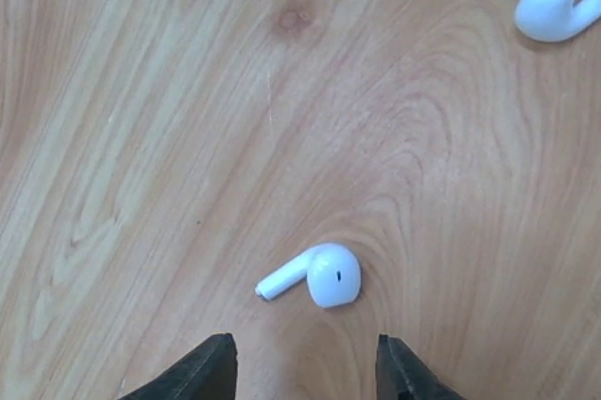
the white earbud at (325,264) horizontal offset from tool tip	right by 0.7 cm
